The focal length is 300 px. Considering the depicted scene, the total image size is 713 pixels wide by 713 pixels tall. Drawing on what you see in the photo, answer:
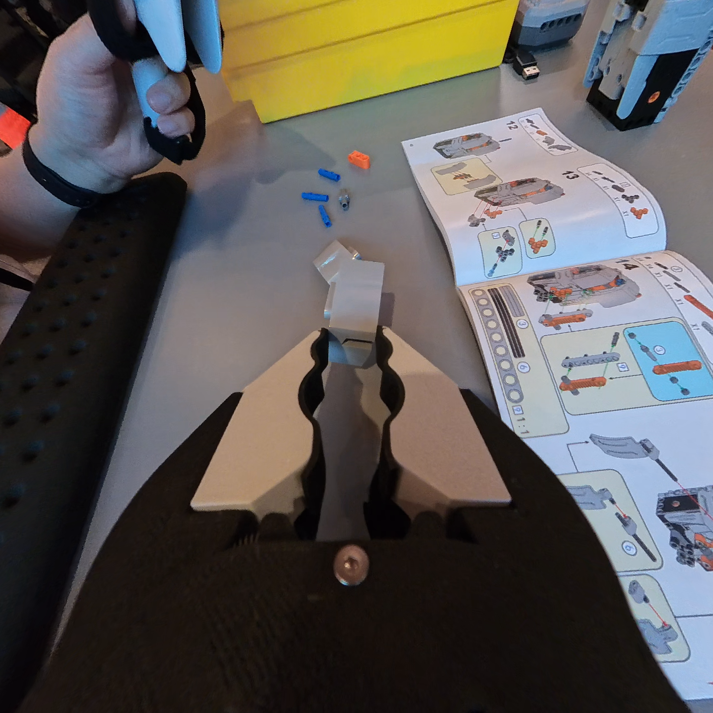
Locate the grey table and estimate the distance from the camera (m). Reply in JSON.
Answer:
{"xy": [231, 277], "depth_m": 0.231}

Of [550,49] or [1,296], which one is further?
[550,49]

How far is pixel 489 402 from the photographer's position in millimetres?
156

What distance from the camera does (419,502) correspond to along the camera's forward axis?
0.225 ft

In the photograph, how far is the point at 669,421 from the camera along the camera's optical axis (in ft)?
0.448

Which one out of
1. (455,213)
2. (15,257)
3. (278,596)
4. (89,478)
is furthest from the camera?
(15,257)

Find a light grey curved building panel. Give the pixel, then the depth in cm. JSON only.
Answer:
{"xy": [353, 305], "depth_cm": 15.1}

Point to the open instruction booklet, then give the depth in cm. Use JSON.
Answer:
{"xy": [540, 231], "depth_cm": 18.4}

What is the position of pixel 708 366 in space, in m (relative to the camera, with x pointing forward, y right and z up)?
(0.144, 0.169, -0.005)

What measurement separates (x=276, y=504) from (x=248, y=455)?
1.4 cm

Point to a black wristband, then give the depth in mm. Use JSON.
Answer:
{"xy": [50, 181], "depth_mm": 244}

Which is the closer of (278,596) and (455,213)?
(278,596)

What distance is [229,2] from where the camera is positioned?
0.249 metres

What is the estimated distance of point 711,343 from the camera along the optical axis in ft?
0.482

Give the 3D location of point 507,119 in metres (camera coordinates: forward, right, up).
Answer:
(0.268, 0.136, 0.213)

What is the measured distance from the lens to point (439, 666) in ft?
0.131

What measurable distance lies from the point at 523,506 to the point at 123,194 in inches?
14.64

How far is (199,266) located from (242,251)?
0.037 meters

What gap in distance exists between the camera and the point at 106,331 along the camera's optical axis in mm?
196

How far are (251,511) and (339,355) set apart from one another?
10.2 cm

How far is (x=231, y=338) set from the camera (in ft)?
0.667
